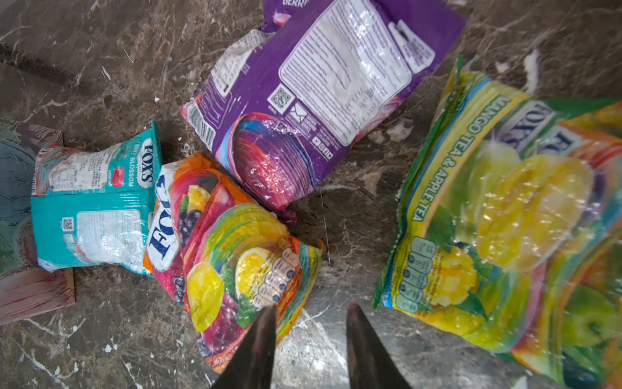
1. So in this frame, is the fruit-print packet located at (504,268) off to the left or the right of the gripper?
Right.
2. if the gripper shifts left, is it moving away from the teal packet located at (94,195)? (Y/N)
N.
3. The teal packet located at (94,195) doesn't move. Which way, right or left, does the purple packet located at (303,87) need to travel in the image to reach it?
Left.
